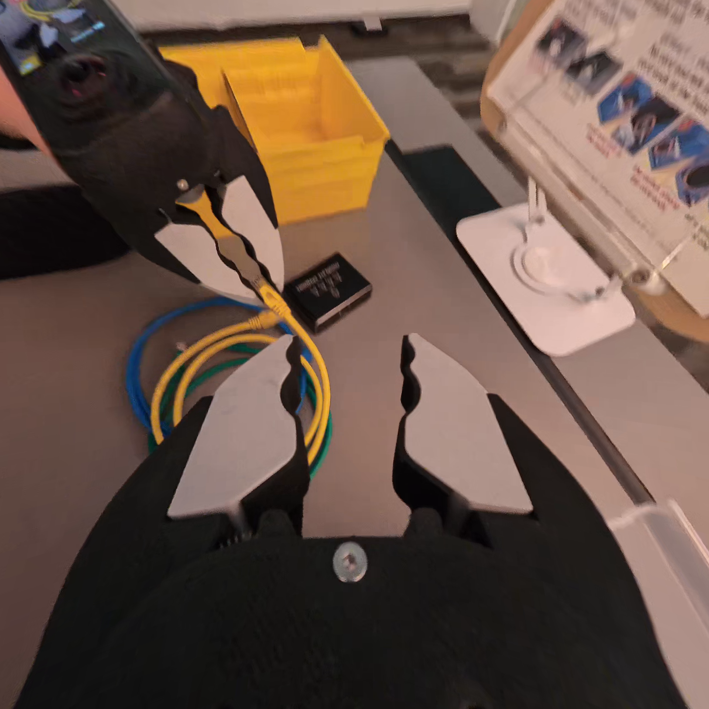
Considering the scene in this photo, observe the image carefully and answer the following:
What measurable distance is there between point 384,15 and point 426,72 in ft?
2.319

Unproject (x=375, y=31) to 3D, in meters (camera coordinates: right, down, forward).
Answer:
(0.156, -2.417, 2.224)

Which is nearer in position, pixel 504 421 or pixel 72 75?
pixel 504 421

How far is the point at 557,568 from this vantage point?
0.174ft

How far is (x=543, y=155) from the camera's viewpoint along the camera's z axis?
27.4 cm

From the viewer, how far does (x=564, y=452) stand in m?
0.309

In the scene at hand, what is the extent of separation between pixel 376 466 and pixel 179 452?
0.237 meters

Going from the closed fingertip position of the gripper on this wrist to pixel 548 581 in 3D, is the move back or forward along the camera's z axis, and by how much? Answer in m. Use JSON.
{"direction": "back", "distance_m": 0.094}

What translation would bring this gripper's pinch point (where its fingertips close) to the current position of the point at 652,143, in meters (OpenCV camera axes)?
(0.223, -0.150, 0.076)

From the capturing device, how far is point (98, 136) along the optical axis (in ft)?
0.452

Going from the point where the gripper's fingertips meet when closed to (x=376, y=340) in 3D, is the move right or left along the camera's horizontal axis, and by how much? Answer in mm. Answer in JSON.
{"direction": "right", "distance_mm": 27}

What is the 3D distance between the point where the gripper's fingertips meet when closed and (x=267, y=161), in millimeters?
267

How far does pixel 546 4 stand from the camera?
26.2 cm

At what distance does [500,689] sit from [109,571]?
0.064 metres

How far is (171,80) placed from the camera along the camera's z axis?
14.1 cm

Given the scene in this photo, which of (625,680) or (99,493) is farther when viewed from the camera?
(99,493)

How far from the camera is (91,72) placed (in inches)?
5.02

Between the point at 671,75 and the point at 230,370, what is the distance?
42.5cm

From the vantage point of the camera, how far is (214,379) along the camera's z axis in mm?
306

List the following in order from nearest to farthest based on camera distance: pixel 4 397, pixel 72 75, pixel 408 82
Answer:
pixel 72 75 → pixel 4 397 → pixel 408 82

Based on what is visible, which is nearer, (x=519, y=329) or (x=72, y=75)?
(x=72, y=75)

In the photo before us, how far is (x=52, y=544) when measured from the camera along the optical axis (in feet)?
0.779

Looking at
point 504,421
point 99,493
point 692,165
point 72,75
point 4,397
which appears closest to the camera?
point 504,421

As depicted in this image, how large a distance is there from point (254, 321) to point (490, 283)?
29.8 cm

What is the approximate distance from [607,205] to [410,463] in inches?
11.75

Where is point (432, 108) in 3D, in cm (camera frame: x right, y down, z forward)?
(14.4, -45.5, 55.0)

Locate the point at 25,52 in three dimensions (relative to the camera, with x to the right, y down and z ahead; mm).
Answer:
(-140, -128, 126)
